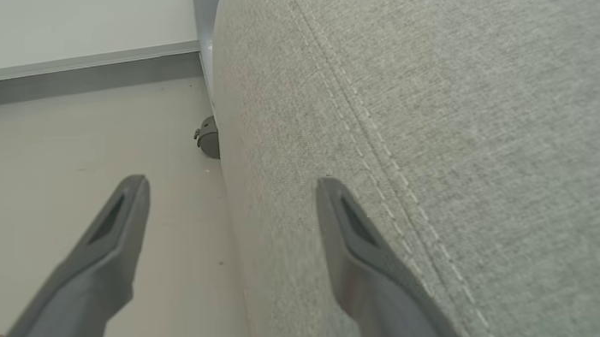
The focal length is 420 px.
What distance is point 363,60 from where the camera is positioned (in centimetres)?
18.0

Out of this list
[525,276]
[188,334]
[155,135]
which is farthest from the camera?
[155,135]

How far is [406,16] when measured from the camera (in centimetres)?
18.5

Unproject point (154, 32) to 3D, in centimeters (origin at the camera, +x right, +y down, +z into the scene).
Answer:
(-22.6, -21.5, 62.0)

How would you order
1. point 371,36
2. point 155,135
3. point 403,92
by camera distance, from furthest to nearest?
point 155,135, point 371,36, point 403,92

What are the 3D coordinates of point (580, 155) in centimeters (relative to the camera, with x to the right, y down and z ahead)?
(7.6, -0.4, 13.0)

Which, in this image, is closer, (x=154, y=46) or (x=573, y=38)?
(x=573, y=38)

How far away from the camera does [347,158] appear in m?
0.161

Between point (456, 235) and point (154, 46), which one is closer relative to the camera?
point (456, 235)

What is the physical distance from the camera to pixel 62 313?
0.065 metres

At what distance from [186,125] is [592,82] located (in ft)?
1.791

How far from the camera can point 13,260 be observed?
0.454 meters

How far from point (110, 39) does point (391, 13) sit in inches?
21.63

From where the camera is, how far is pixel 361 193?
0.152 m

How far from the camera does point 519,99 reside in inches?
5.74

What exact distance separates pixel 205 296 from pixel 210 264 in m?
0.038

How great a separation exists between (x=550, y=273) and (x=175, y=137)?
55.1cm

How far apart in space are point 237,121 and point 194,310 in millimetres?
268

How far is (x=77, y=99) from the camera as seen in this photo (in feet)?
2.138

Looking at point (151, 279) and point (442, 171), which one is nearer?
point (442, 171)

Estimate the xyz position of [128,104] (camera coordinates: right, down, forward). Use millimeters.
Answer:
(-280, -105, 648)

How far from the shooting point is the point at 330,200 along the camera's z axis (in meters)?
0.103

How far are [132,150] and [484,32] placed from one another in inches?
20.45
